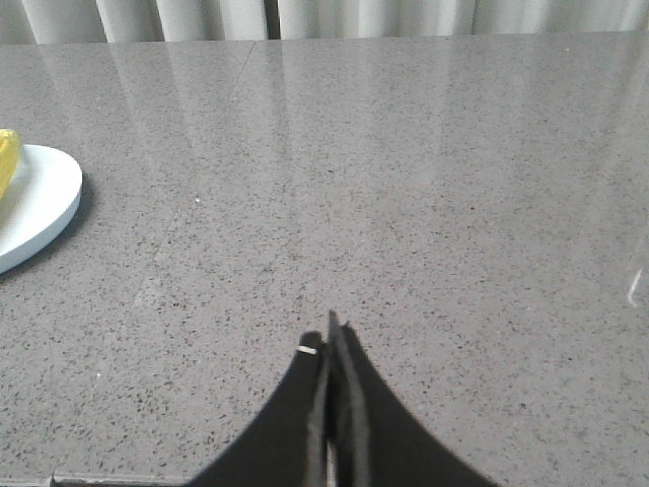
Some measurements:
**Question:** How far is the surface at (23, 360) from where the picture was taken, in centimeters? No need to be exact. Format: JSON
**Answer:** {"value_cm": 29}

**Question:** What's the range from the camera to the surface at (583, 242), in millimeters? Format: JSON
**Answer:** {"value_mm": 353}

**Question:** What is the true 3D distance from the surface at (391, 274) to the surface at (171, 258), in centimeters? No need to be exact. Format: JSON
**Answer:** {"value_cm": 16}

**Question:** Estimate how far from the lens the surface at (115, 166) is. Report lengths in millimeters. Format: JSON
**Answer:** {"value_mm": 460}

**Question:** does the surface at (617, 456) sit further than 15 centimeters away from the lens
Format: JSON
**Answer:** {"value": true}

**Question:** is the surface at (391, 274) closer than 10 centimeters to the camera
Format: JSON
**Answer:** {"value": false}

